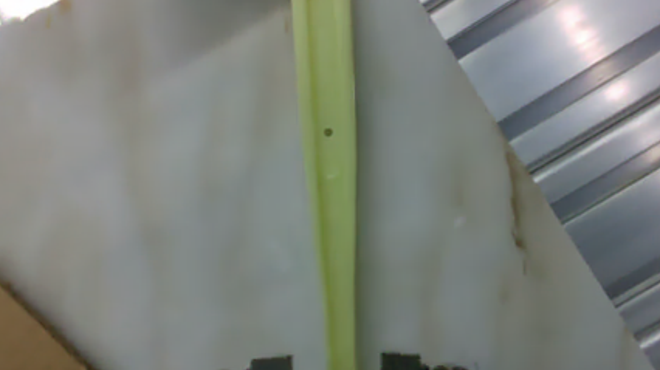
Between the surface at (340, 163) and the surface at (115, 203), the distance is 9.9 centimetres.
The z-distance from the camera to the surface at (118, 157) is 30.1 centimetres.
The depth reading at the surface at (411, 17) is 28.7 centimetres.
